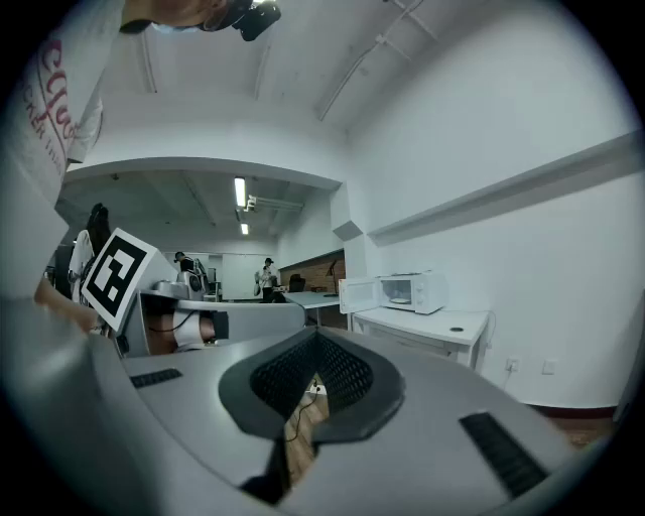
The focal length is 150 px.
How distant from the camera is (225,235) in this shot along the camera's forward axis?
233.24 inches

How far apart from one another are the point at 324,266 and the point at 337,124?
253.9 cm

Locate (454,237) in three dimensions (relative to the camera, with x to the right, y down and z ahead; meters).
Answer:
(0.992, -0.130, 0.934)

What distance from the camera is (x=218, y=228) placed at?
584.6cm

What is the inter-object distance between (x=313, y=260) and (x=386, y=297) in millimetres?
2488

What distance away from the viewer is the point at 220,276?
5946 millimetres

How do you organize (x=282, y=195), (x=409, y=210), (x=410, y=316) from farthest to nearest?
(x=282, y=195) → (x=409, y=210) → (x=410, y=316)

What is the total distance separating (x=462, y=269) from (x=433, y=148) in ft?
3.104

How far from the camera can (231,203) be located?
4478 mm

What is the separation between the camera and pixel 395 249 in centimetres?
145.4

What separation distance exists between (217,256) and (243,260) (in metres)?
1.345

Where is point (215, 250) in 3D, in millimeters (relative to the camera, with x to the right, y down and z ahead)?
(-4531, -176, 5694)

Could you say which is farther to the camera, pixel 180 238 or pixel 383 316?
pixel 180 238

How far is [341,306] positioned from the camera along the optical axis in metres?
1.059

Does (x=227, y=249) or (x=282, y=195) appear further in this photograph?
(x=227, y=249)

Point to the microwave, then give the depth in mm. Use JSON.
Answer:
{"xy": [413, 291], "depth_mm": 909}

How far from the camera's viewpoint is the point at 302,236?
3.847 metres

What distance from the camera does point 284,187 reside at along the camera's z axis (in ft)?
12.214
